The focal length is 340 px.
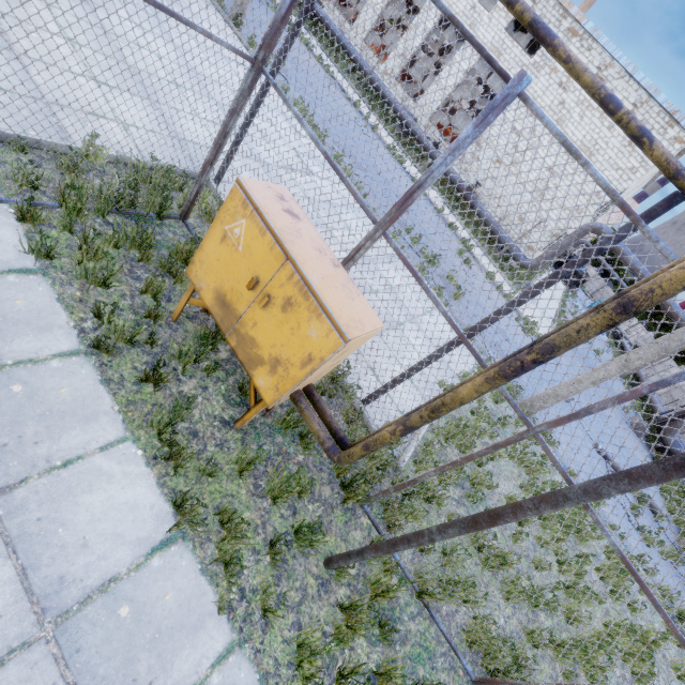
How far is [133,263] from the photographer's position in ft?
14.1

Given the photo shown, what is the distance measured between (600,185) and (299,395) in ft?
9.85

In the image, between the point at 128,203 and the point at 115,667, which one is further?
the point at 128,203

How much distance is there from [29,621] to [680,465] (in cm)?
412

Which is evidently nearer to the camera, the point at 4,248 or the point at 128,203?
the point at 4,248

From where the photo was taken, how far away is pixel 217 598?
2990 mm

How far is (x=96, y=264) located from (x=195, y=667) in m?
3.79

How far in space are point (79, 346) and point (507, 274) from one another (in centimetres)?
2162

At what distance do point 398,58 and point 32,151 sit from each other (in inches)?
1231

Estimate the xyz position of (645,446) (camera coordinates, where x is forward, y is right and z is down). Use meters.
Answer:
(19.89, 17.62, 6.06)

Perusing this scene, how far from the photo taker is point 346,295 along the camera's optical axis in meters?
3.08

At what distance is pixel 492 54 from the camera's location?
926 inches

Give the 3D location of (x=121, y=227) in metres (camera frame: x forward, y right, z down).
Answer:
(4.50, -2.91, -1.51)

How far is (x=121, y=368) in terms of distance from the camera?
353 cm

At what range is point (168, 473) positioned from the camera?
328 cm

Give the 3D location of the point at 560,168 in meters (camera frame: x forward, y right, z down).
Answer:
(22.86, 14.54, -11.61)

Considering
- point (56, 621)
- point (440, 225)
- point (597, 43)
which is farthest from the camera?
point (597, 43)

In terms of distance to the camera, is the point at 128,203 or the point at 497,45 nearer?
the point at 128,203

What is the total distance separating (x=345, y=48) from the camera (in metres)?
24.6

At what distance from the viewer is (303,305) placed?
2.93 meters

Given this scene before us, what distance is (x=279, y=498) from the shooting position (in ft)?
12.0

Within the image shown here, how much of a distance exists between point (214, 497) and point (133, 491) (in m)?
0.73

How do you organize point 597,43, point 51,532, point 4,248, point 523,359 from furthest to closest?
point 597,43 > point 4,248 > point 51,532 > point 523,359
